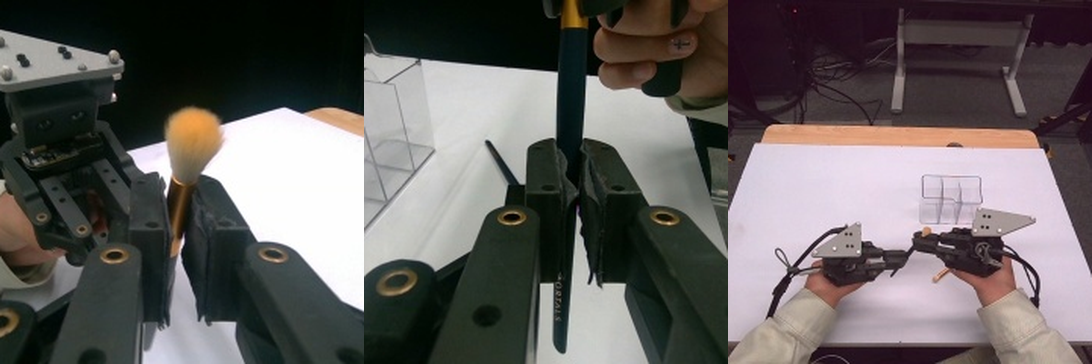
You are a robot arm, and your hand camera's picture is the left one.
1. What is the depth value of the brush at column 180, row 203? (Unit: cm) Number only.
9.3
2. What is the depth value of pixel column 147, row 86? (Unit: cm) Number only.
100.4
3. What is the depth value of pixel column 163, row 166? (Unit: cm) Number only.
49.8
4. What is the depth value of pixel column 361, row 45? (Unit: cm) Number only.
131.9
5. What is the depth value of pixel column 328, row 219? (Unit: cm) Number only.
36.3
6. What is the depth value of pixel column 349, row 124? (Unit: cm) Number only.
59.4
